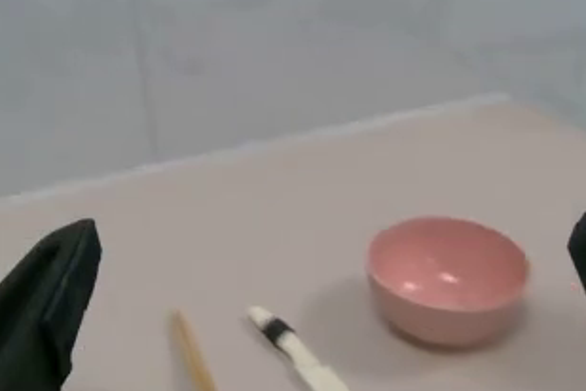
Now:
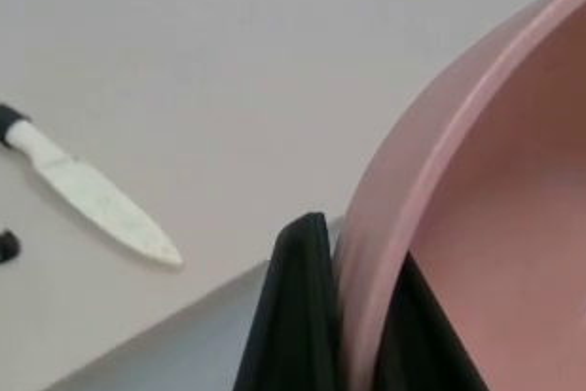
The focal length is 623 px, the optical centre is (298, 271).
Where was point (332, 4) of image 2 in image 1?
[518, 243]
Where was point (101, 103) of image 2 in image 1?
[339, 318]
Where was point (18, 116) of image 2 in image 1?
[286, 328]
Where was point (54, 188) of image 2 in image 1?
[306, 382]
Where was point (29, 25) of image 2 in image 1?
[291, 250]
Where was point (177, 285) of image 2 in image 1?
out of view
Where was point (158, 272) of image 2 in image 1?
out of view
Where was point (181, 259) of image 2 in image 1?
out of view
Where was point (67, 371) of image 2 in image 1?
out of view
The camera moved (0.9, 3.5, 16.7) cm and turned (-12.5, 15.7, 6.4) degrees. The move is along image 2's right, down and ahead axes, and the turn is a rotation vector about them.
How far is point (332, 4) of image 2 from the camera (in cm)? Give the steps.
In image 1: (518, 243)
Lens distortion: small
With the camera's turn undone = (518, 243) rotated by (12.5, -15.7, -6.4) degrees = (331, 93)
Disparity in y = 93 - 4 = 89 px
Pixels from centre = 93 - 271 = -178 px
Depth = (focal length · move down - pixels from centre · move ahead) / disparity = (623 · 3.5 - (-178) · 16.7) / 89 = (2180.5 - (-2972.6)) / 89 = 5153.1 / 89 = 57.9 cm
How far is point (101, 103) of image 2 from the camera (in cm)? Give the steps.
In image 1: (339, 318)
Lens distortion: small
With the camera's turn undone = (339, 318) rotated by (12.5, -15.7, -6.4) degrees = (163, 185)
Disparity in y = 185 - 103 = 82 px
Pixels from centre = 185 - 271 = -86 px
Depth = (focal length · move down - pixels from centre · move ahead) / disparity = (623 · 3.5 - (-86) · 16.7) / 82 = (2180.5 - (-1436.2)) / 82 = 3616.7 / 82 = 44.1 cm
